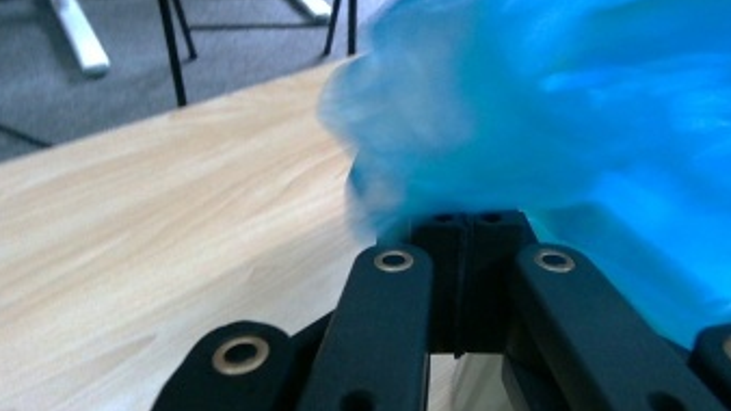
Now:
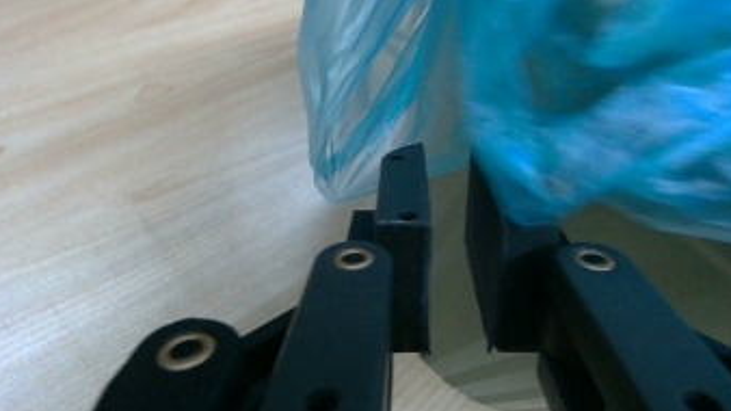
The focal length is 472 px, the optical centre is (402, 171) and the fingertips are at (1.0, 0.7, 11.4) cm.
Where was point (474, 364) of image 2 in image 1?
out of view
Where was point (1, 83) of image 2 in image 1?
[153, 279]
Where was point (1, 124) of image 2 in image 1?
[154, 314]
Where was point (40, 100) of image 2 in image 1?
[180, 290]
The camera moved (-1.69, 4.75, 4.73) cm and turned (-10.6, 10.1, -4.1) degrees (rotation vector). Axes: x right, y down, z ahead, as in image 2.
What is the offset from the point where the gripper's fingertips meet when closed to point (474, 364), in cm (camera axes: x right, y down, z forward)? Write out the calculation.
Same point in image 1: out of view, so can't triangulate
Estimated depth ≈ 20.9 cm
Right of the camera = (x - centre x) * depth / focal length = (474 - 402) * 20.9 / 472 = 3.2 cm
Down from the camera = (y - centre y) * depth / focal length = (364 - 171) * 20.9 / 472 = 8.5 cm
Offset = (right, down, depth) - fingertips = (3.2, 8.5, 20.9) - (1.0, 0.7, 11.4) = (2.2, 7.8, 9.5) cm
If I closed now, would that point be between the fingertips? no
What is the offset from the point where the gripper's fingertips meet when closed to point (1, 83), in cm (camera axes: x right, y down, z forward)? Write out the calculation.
Same point in image 1: (153, 279)
Lens distortion: small
Corrected for the turn = (153, 279) rotated by (10.6, -10.1, 4.1) degrees = (37, 174)
Parallax in y = 174 - 83 = 91 px
Pixels from centre = 174 - 171 = 3 px
Depth = (focal length * move down - pixels from centre * move ahead) / parallax = (472 * 4.75 - 3 * 4.73) / 91 = (2242 - 14.19) / 91 = 2227.81 / 91 = 24.5 cm
Right of the camera ≈ -21.1 cm
Down from the camera ≈ -4.6 cm
Offset = (right, down, depth) - fingertips = (-21.1, -4.6, 24.5) - (1.0, 0.7, 11.4) = (-22.1, -5.3, 13.1) cm
If I closed now, would that point be between the fingertips? no
